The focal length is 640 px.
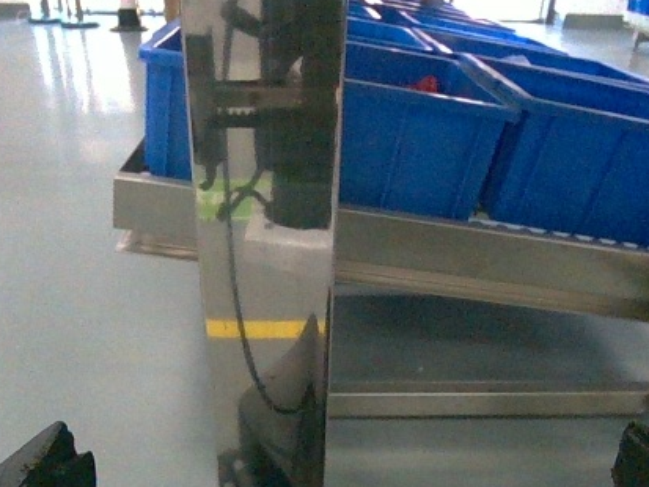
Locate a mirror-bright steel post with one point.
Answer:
[258,310]

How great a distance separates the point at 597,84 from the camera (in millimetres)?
1163

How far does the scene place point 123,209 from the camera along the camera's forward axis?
2.606 feet

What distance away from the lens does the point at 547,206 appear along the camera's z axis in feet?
2.95

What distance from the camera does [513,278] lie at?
876 mm

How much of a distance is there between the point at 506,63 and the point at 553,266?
430mm

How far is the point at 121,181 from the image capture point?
0.78 meters

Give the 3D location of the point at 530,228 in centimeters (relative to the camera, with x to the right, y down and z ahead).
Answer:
(28.7, -1.9, 90.7)

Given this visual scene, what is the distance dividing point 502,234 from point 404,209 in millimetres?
133

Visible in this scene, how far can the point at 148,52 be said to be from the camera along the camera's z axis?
0.76 meters

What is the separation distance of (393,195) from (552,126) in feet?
0.71

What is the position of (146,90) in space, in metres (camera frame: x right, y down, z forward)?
(-0.222, -0.190, 0.803)

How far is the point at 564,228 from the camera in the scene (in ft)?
3.01

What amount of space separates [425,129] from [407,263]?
17.4 cm

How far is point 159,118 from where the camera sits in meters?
0.81
